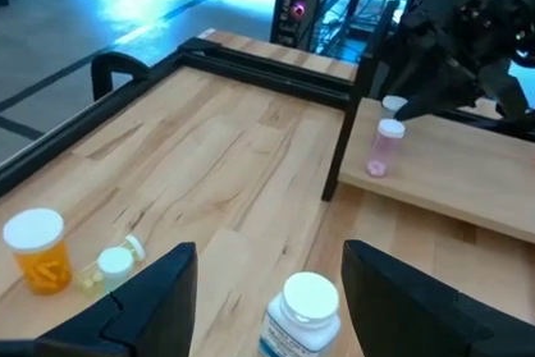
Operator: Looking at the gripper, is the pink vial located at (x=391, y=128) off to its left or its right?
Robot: right
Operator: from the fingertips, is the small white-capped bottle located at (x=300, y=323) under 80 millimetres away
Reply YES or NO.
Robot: NO
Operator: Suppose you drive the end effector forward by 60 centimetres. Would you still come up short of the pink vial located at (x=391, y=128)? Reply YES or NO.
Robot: NO
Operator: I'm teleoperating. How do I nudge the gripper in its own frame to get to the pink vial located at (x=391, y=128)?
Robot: 151 millimetres to the right, then 32 millimetres down, then 323 millimetres forward
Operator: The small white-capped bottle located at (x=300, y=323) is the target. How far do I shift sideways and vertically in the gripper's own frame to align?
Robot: 35 millimetres to the right, then 126 millimetres down
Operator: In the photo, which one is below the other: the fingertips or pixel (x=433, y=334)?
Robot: pixel (x=433, y=334)
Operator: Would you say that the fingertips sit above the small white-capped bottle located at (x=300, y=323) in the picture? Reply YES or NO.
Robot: YES
